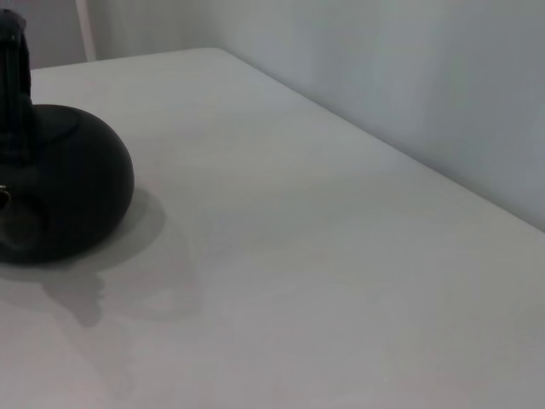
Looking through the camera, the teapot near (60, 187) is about 31.7 cm away.
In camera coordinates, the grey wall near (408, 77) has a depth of 45.3 cm.
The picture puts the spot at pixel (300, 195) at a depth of 42.2 cm.
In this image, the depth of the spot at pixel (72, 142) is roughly 33.2 cm.
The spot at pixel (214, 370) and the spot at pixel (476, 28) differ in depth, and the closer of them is the spot at pixel (214, 370).
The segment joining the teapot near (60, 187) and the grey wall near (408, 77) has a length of 29.9 cm.
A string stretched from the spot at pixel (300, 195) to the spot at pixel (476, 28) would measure 18.0 cm.
